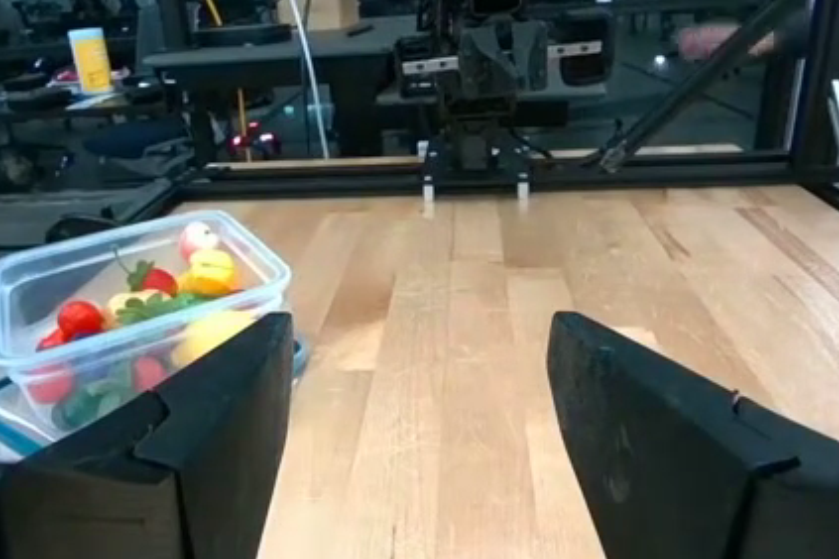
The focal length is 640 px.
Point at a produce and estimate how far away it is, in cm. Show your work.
Location: (205, 328)
Edges: (171, 356), (238, 311)
Apparent size = √((238 − 171)² + (356 − 311)²) = 81 px
Physical size ≈ 4.5 cm
Depth = focal length × physical size / apparent size = 640 × 4.5 / 81 = 35.6 cm
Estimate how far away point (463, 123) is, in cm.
73.1
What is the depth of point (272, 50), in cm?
109.6
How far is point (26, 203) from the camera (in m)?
3.583
